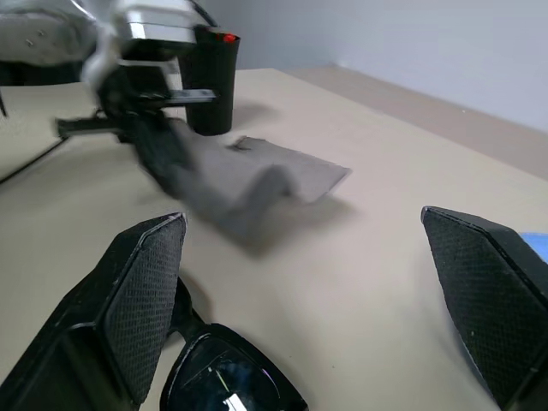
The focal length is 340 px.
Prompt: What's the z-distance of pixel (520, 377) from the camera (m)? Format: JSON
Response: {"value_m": 0.06}

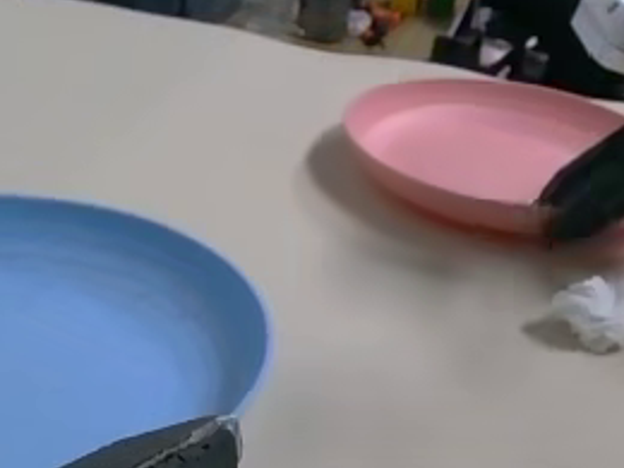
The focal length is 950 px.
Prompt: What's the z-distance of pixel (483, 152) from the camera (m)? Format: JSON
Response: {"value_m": 0.55}

